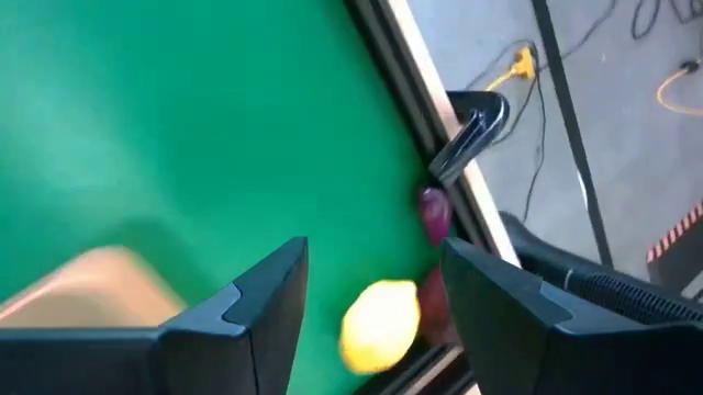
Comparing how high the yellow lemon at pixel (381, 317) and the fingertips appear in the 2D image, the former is lower.
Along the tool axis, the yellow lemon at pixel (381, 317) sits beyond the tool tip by 11.4 cm.
